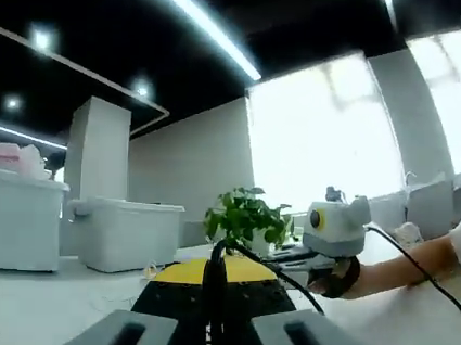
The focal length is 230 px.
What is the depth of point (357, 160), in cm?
215.7
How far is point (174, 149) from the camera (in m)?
3.712
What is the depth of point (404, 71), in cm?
192.8
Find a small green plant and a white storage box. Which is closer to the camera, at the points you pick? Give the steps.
Small green plant: at (241, 213), depth ≈ 96.4 cm
White storage box: at (125, 234), depth ≈ 65.9 cm
Comparison: 65.9 < 96.4
Closer to the camera: white storage box
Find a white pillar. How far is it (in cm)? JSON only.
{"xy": [95, 169], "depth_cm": 261.9}
